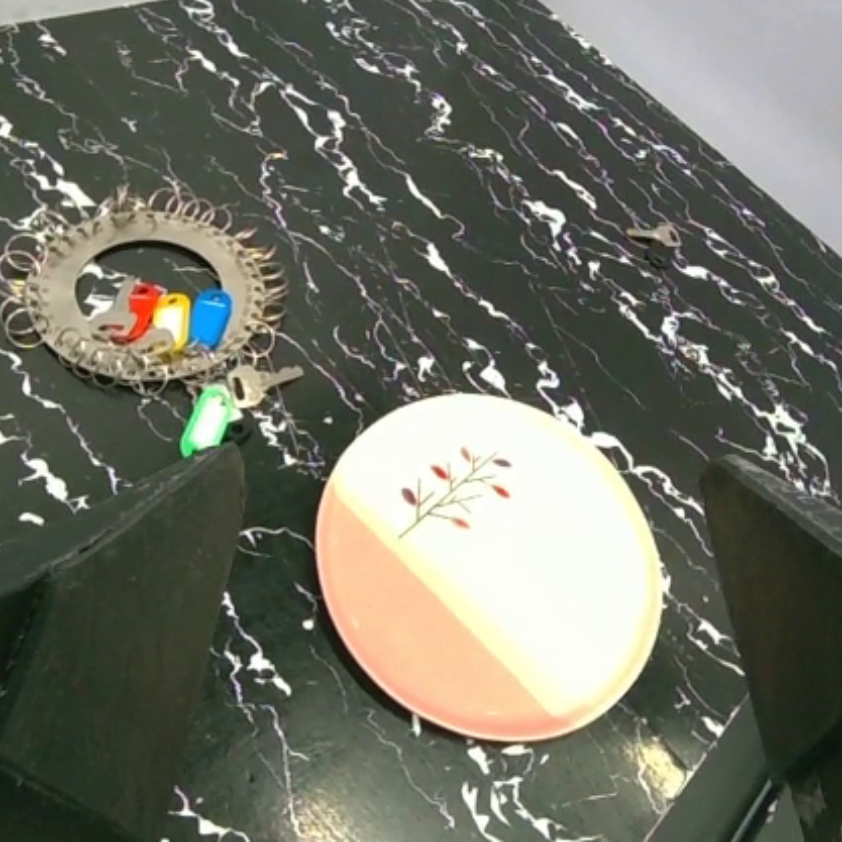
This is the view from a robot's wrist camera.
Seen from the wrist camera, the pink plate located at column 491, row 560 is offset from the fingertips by 3 mm to the right.
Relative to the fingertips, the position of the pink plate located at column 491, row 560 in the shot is lower.
